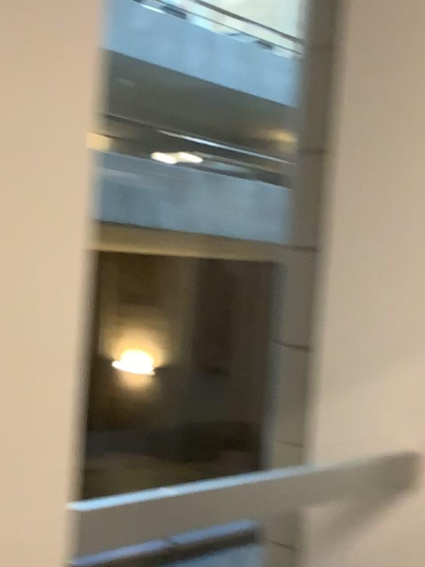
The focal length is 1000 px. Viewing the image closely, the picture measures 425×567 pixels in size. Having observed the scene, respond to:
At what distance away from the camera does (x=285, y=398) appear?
404cm

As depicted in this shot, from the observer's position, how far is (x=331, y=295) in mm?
3903

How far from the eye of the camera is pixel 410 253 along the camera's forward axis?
3.78 meters

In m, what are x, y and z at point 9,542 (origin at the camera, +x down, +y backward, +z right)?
(0.54, -2.08, -0.43)

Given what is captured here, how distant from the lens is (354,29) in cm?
390

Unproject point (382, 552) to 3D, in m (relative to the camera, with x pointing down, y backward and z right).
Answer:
(1.03, -3.79, 0.65)

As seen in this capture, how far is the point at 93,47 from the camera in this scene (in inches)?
85.6

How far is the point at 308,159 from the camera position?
4.01m

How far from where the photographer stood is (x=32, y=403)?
2.11m

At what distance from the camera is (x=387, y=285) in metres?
3.81

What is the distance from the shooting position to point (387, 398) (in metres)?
3.80
